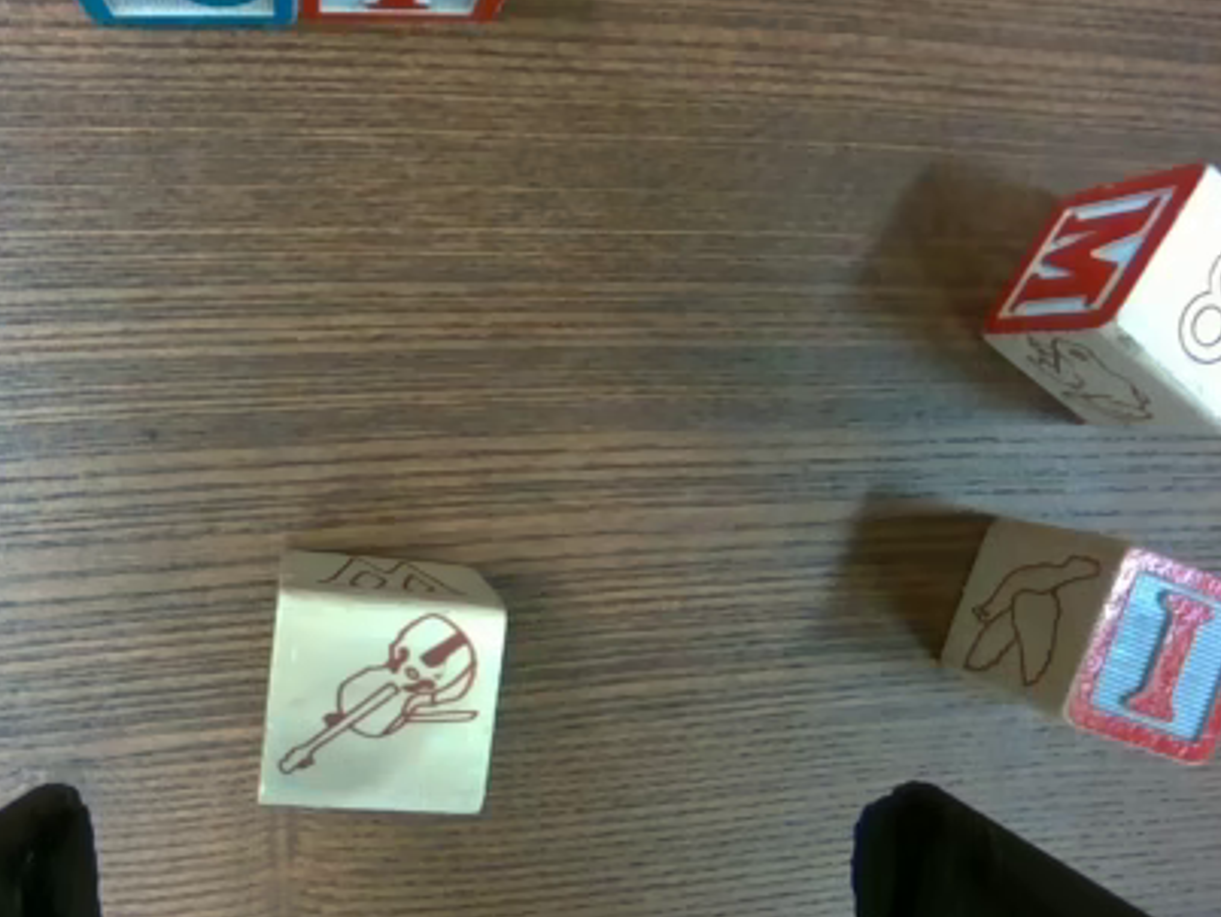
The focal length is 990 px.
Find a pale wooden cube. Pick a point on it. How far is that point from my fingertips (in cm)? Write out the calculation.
Where the fingertips would meet: pixel (485, 837), depth: about 9.5 cm
Pale wooden cube: pixel (1104, 633), depth: about 14.7 cm
Forward = object depth - fingertip depth = 14.7 - 9.5 = 5.2 cm
Right of the fingertips: about 9.3 cm
Down from the fingertips: about -1.2 cm
Distance = sqrt(forward^2 + right^2 + down^2) = sqrt(5.2^2 + 9.3^2 + (-1.2)^2) = 10.7 cm
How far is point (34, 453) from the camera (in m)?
0.144
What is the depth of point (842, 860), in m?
0.178
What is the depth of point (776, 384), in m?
0.166
